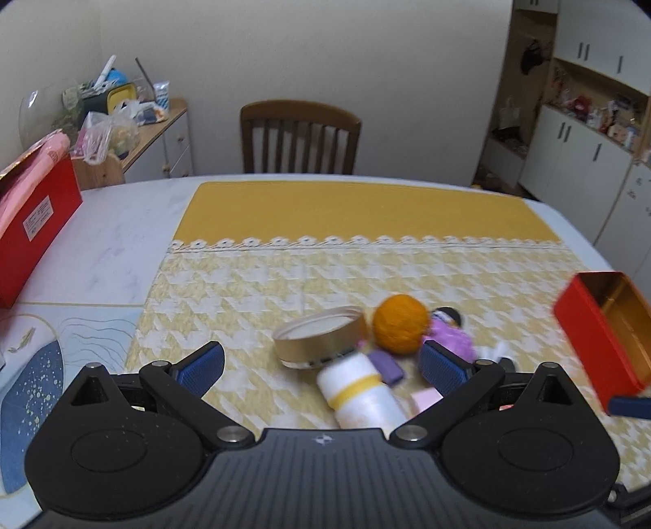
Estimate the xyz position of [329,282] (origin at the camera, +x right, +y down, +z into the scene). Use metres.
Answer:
(0.007, 0.013, 0.338)

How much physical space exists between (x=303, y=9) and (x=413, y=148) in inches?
28.86

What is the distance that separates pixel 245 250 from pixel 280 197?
0.138 meters

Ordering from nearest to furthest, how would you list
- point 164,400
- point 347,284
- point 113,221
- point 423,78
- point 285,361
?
point 164,400
point 285,361
point 347,284
point 113,221
point 423,78

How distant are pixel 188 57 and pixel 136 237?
2.816ft

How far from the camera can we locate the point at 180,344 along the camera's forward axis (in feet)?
0.850

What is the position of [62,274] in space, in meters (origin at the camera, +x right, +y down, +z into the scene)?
(-0.361, 0.004, 0.309)

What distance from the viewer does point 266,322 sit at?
0.290m

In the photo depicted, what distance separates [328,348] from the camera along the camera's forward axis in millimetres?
208

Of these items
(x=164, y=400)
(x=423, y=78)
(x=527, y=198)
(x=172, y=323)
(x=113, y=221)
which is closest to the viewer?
(x=164, y=400)

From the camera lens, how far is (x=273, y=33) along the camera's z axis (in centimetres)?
81.5

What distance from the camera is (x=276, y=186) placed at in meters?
0.494

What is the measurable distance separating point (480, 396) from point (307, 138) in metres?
1.094

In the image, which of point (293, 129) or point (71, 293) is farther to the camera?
point (293, 129)

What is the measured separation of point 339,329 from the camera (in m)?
0.209

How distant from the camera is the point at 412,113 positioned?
3.582 feet

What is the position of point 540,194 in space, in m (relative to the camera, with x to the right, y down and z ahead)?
(1.829, -0.645, 2.035)

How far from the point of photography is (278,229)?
40.4cm

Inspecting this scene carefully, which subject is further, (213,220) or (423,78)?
(423,78)

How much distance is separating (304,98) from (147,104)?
1.841ft

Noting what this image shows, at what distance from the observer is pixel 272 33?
0.815 metres

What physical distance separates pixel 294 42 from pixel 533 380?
1.156 metres
